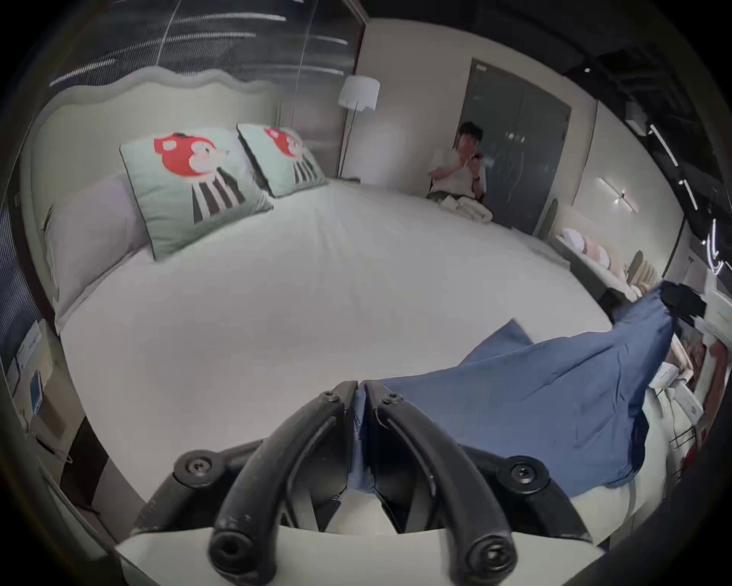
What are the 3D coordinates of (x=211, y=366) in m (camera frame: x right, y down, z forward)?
(-0.195, 0.092, 0.217)

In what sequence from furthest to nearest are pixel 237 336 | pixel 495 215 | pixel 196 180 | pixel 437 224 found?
pixel 495 215
pixel 437 224
pixel 196 180
pixel 237 336

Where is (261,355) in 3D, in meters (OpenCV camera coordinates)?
(-0.133, 0.080, 0.248)

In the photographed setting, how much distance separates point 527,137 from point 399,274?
2976 millimetres

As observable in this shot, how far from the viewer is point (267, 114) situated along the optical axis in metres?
0.965

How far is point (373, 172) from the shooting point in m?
2.478

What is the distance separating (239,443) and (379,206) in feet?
2.870

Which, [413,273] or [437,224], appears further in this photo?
[437,224]

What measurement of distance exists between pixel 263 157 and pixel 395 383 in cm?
94.4

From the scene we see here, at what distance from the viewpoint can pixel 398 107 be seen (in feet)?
6.395

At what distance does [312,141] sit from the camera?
1.724 m

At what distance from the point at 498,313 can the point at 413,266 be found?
21.7 cm

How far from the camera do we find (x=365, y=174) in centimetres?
251.6

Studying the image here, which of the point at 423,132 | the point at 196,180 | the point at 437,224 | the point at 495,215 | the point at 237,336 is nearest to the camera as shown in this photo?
the point at 237,336

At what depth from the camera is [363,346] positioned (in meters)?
0.288

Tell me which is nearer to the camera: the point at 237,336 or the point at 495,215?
the point at 237,336

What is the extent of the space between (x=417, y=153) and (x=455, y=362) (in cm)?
267.7

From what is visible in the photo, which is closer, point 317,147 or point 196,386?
point 196,386

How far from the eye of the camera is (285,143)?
79.6 cm

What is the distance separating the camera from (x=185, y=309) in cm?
27.1

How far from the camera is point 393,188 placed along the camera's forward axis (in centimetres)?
253.8

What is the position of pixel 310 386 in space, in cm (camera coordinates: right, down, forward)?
(-6.5, 10.8, 23.0)

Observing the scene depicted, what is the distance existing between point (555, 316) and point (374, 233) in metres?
0.560
